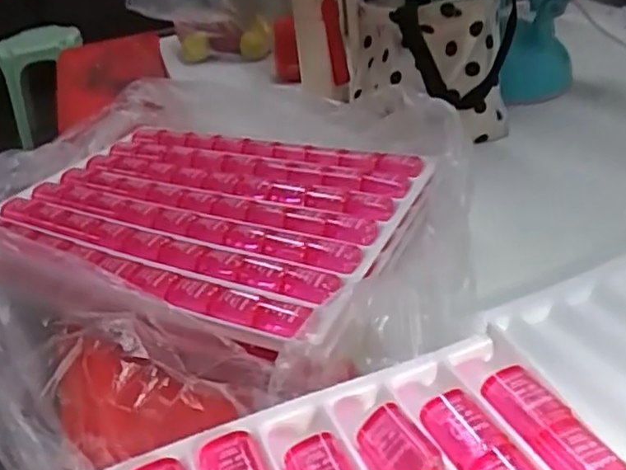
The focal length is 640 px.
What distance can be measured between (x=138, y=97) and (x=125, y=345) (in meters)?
0.481

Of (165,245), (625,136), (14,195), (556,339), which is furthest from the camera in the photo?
(625,136)

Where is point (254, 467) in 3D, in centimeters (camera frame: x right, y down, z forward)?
(-3.1, 12.2, 34.1)

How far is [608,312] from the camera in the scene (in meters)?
0.519

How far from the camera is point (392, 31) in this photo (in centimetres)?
76.7

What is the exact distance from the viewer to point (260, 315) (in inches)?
19.23

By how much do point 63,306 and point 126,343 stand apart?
155 mm

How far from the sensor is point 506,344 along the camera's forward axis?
0.438 m

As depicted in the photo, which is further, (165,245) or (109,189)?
(109,189)

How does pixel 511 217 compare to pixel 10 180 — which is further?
pixel 511 217

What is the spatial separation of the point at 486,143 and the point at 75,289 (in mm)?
517

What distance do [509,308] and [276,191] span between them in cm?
25.3

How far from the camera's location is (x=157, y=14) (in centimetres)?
132.4

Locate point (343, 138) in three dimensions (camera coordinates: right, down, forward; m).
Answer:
(0.035, -0.114, 0.766)

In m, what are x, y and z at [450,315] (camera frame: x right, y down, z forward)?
(0.106, 0.062, 0.507)

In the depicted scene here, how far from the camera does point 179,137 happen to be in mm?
769

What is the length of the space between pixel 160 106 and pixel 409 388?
0.568 meters

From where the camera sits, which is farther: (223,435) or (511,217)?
(511,217)

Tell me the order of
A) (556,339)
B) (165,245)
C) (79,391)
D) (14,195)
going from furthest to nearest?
(14,195) > (165,245) > (556,339) > (79,391)

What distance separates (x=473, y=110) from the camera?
0.765 metres

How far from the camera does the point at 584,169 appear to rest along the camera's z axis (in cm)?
80.4

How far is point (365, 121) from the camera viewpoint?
73.9 centimetres

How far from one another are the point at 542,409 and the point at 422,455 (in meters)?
0.073
